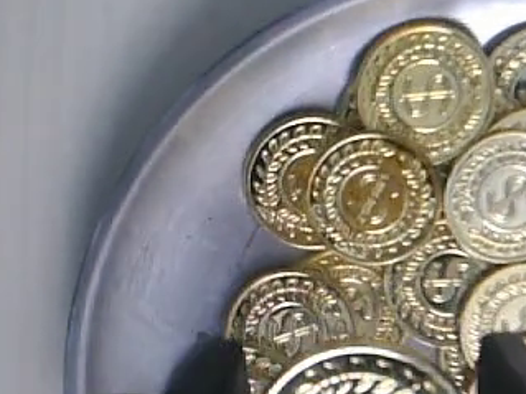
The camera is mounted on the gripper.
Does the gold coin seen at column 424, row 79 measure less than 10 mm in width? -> no
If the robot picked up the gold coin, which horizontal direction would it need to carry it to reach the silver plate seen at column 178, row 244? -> left
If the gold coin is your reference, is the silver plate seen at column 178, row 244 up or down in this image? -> down
